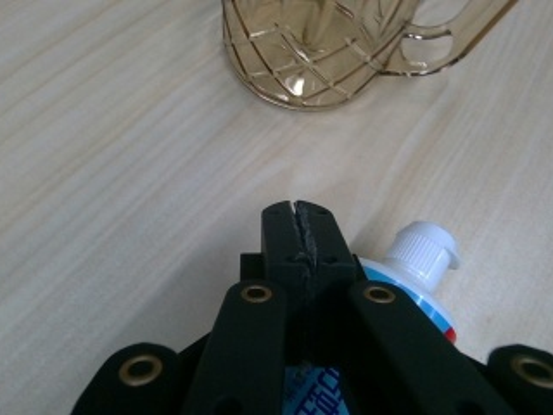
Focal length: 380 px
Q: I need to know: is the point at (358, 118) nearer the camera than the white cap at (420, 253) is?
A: no
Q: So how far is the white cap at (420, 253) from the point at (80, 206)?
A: The direct distance between the white cap at (420, 253) and the point at (80, 206) works out to 0.116 m.
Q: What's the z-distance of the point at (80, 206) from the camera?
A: The distance from the camera to the point at (80, 206) is 0.130 m.
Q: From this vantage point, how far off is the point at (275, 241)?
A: The z-distance from the camera to the point at (275, 241) is 0.087 m.
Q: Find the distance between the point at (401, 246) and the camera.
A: The point at (401, 246) is at a depth of 0.120 m.
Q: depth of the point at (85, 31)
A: The point at (85, 31) lies at roughly 0.159 m from the camera.
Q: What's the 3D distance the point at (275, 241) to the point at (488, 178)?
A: The distance from the point at (275, 241) to the point at (488, 178) is 0.111 m.
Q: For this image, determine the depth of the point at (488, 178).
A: The z-distance from the camera to the point at (488, 178) is 0.155 m.
